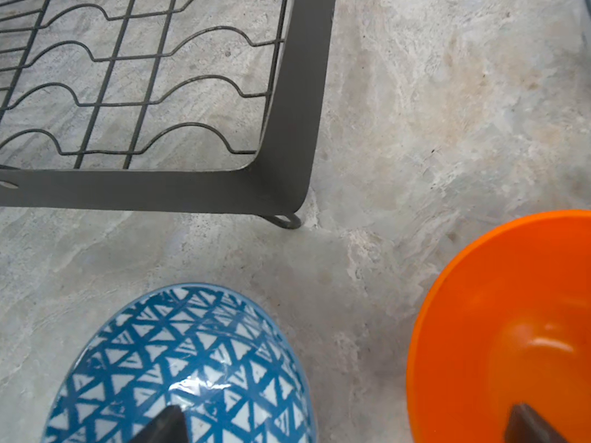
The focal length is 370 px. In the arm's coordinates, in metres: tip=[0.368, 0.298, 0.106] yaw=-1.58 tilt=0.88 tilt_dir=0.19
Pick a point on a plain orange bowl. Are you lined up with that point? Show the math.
Plain orange bowl: at (581, 317)
Spot straight below the gripper: (387, 403)
Error right in the image ≈ 0.083 m
Error up in the image ≈ 0.032 m
Image right, in the arm's axes = (cos(yaw), sin(yaw)) = (cos(-1.58), sin(-1.58)) = (-0.009, -1.000)
Image up, in the arm's axes = (-sin(yaw), cos(yaw)) = (1.000, -0.009)
Move = error right × image right + error up × image up = 0.083 × (-0.009, -1.000) + 0.032 × (1.000, -0.009) = (0.031, -0.083) m
New position = tip + move = (0.368, 0.298) + (0.031, -0.083) = (0.399, 0.215) m
Length of the move = √(0.031² + (-0.083)²) = 0.089 m
Lined up (within 0.02 m)? 0.089 ≥ 0.02, so no
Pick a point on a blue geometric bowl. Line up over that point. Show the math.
Blue geometric bowl: at (191, 348)
Spot straight below the gripper: (387, 403)
Error right in the image ≈ -0.089 m
Error up in the image ≈ 0.024 m
Image right, in the arm's axes = (cos(yaw), sin(yaw)) = (cos(-1.58), sin(-1.58)) = (-0.009, -1.000)
Image up, in the arm's axes = (-sin(yaw), cos(yaw)) = (1.000, -0.009)
Move = error right × image right + error up × image up = -0.089 × (-0.009, -1.000) + 0.024 × (1.000, -0.009) = (0.025, 0.089) m
New position = tip + move = (0.368, 0.298) + (0.025, 0.089) = (0.393, 0.387) m
Length of the move = √(0.025² + 0.089²) = 0.092 m
Lined up before the move (within 0.02 m)? 0.092 ≥ 0.02, so no
